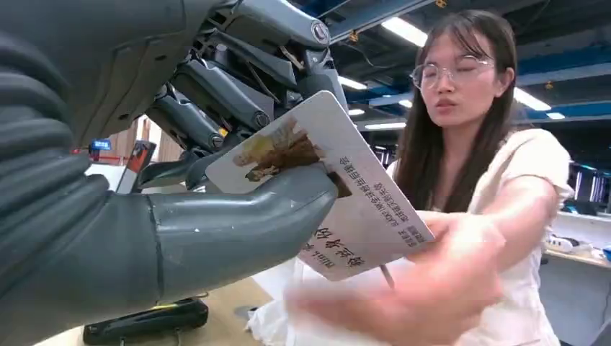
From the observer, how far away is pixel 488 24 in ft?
1.728

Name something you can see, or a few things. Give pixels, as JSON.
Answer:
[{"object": "card", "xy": [343, 194]}]

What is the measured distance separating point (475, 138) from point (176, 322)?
0.635 metres

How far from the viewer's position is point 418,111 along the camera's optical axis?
0.624 metres

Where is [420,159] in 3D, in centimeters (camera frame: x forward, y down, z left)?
(64.0, -3.9, -22.1)

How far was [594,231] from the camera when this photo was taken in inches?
74.81

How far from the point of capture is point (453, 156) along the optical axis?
23.73 inches

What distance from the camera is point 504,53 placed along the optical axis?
53.7 cm

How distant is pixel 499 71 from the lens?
54.5 cm

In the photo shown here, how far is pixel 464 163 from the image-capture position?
59.5 cm

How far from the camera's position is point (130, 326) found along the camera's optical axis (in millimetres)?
486

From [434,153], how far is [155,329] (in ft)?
1.982

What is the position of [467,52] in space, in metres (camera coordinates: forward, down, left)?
(0.530, -0.217, -0.266)
